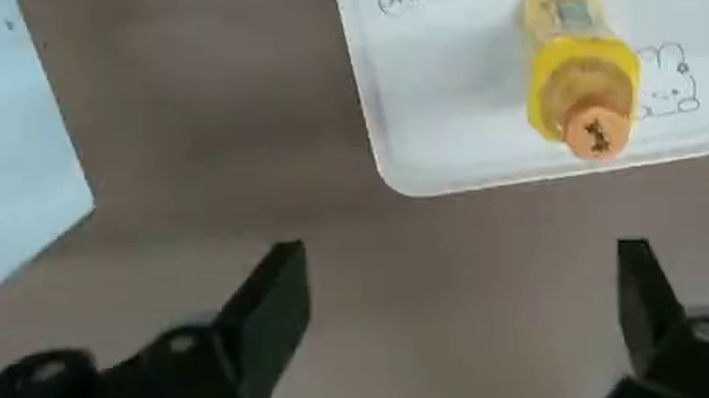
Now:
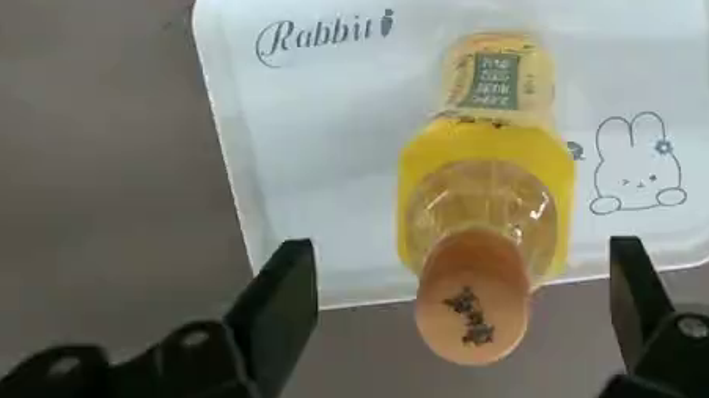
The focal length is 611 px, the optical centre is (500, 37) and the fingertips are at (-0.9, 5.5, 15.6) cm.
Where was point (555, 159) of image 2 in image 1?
[631, 61]
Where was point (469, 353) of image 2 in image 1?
[595, 157]
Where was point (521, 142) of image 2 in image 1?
[610, 49]
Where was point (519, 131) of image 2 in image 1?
[608, 43]
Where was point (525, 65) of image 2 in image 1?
[590, 7]
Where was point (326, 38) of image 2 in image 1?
out of view
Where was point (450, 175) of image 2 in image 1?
[571, 67]
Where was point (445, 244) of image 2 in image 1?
[578, 100]
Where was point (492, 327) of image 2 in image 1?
[609, 142]
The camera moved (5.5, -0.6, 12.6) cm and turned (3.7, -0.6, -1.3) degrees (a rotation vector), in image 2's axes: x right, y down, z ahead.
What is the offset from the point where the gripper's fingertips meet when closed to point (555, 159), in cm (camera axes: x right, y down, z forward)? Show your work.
In image 1: (631, 61)
Lens distortion: small
Without the rotation = (631, 61) rotated by (-3.7, 0.6, 1.3) degrees = (637, 104)
Shift in x = 637 − 555 = 82 px
Pixels from centre = 637 − 500 = 137 px
Depth = (focal length × move right − pixels from centre × move ahead) / shift = (611 × 5.5 − 137 × 12.6) / 82 = (3360.5 − 1726.2) / 82 = 1634.3 / 82 = 19.9 cm
Right of the camera = (x − centre x) × depth / focal length = (555 − 500) × 19.9 / 611 = 1.8 cm
Down from the camera = (y − centre y) × depth / focal length = (159 − 37) × 19.9 / 611 = 4.0 cm
Offset = (right, down, depth) − fingertips = (1.8, 4.0, 19.9) − (-0.9, 5.5, 15.6) = (2.7, -1.5, 4.3) cm
If I closed now, would that point be between the fingertips? no
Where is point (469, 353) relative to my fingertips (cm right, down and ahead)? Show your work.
In image 1: (595, 157)
Lens distortion: small
Without the rotation = (595, 157) rotated by (-3.7, 0.6, 1.3) degrees = (600, 201)
Shift in y = 201 − 353 = -152 px
Pixels from centre = 201 − 37 = 164 px
Depth = (focal length × move down − pixels from centre × move ahead) / shift = (611 × (-0.6) − 164 × 12.6) / (-152) = (-366.6 − 2066.4) / (-152) = -2433 / (-152) = 16.0 cm
Right of the camera = (x − centre x) × depth / focal length = (469 − 500) × 16.0 / 611 = -0.8 cm
Down from the camera = (y − centre y) × depth / focal length = (353 − 37) × 16.0 / 611 = 8.3 cm
Offset = (right, down, depth) − fingertips = (-0.8, 8.3, 16.0) − (-0.9, 5.5, 15.6) = (0.1, 2.8, 0.4) cm
If I closed now, would that point be between the fingertips? no
